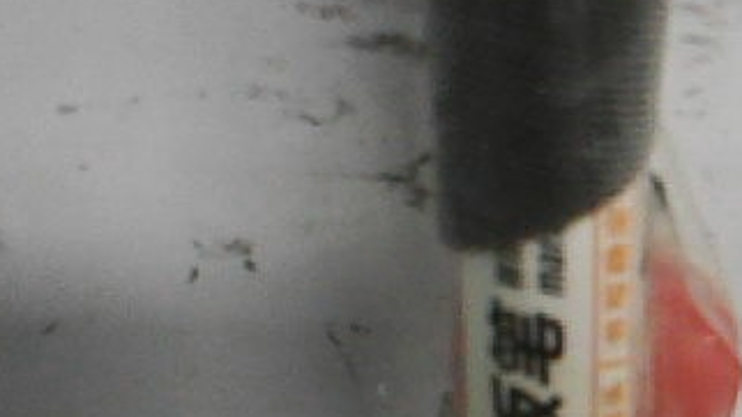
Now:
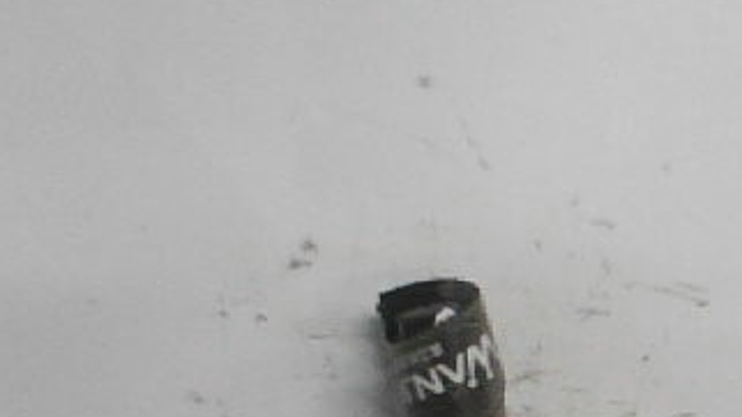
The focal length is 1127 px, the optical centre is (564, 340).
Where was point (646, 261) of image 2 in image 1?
out of view
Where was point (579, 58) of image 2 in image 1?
out of view
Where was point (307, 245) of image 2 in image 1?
out of view
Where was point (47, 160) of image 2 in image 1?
out of view
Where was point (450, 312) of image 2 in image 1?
out of view
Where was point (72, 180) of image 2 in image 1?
out of view
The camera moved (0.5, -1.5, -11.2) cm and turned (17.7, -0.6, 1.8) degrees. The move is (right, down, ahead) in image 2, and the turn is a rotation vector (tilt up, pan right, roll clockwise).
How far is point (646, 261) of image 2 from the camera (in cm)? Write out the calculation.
In image 1: out of view, so can't triangulate
Depth by eye ≈ 22.8 cm
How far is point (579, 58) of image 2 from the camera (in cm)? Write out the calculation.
In image 1: out of view, so can't triangulate
Depth by eye ≈ 21.3 cm
